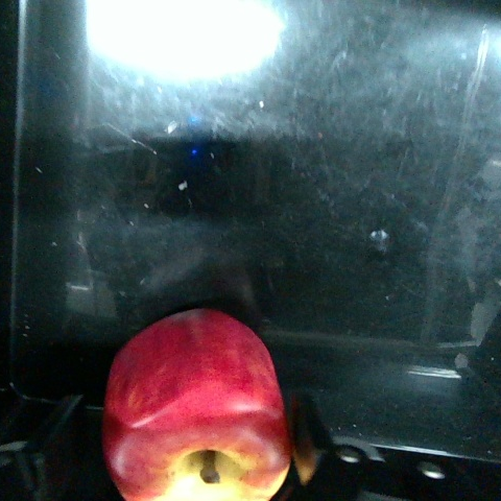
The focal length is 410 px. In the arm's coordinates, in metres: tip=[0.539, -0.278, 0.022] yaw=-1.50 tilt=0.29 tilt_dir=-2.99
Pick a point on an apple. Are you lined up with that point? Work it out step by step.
Apple: at (195, 407)
Going straight down, the gripper lands at: (189, 407)
Error right in the image: about 0.004 m
Error up in the image: about 0.029 m
Image right, in the arm's axes = (cos(yaw), sin(yaw)) = (cos(-1.50), sin(-1.50)) = (0.071, -0.997)
Image up, in the arm's axes = (-sin(yaw), cos(yaw)) = (0.997, 0.071)
Move = error right * image right + error up * image up = 0.004 * (0.071, -0.997) + 0.029 * (0.997, 0.071) = (0.029, -0.002) m
New position = tip + move = (0.539, -0.278) + (0.029, -0.002) = (0.568, -0.280) m
Distance to move = sqrt(0.029^2 + (-0.002)^2) = 0.029 m
Lined up (within 0.02 m)? 0.029 >= 0.02, so no
